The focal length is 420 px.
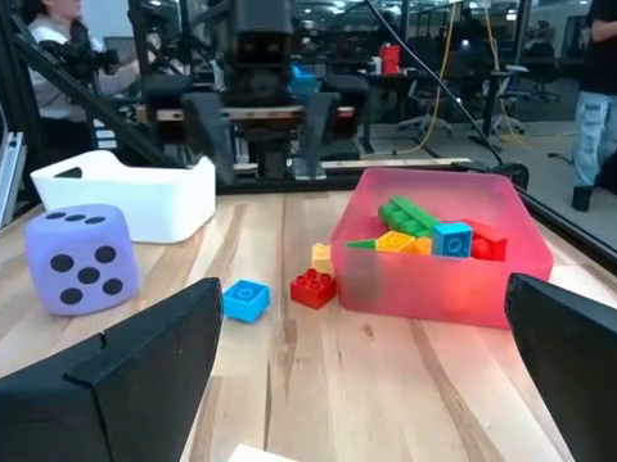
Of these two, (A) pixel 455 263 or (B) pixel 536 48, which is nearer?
(A) pixel 455 263

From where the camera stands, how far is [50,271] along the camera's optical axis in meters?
0.373

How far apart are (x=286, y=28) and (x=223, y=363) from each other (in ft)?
0.853

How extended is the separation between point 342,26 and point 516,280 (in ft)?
12.798

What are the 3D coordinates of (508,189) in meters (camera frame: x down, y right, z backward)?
(-0.051, 0.246, -0.499)

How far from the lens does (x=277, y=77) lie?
352mm

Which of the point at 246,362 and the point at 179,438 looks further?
the point at 246,362

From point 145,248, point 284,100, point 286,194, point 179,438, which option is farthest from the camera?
point 286,194

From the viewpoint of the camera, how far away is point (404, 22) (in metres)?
3.652

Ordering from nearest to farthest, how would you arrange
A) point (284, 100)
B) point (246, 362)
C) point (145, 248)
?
point (246, 362) < point (284, 100) < point (145, 248)

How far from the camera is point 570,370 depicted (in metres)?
0.080

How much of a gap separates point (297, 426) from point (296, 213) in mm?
366

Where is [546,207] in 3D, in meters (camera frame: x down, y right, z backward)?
(-0.033, 0.326, -0.551)

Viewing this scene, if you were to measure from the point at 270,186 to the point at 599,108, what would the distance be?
252.6cm

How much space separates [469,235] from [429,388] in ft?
0.511

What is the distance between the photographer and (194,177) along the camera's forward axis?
0.523m

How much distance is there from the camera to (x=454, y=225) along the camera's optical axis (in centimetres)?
39.1

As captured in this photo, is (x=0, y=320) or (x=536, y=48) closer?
(x=0, y=320)

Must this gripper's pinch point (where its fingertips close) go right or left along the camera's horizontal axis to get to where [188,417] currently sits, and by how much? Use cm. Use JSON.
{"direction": "left", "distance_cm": 4.3}

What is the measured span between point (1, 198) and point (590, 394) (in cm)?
70.1

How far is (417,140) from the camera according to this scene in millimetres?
4002

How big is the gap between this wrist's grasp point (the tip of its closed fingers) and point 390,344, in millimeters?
247

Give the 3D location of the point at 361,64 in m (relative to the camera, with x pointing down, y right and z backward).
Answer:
(-1.472, 0.476, -3.664)

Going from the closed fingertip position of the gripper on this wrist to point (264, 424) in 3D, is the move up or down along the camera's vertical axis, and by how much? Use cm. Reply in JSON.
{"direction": "down", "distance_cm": 10.8}

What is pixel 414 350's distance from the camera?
0.331 metres

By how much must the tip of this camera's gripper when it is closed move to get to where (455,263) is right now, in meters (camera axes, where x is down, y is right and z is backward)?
(0.008, 0.101, -0.220)

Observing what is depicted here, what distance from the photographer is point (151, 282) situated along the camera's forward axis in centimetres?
43.8
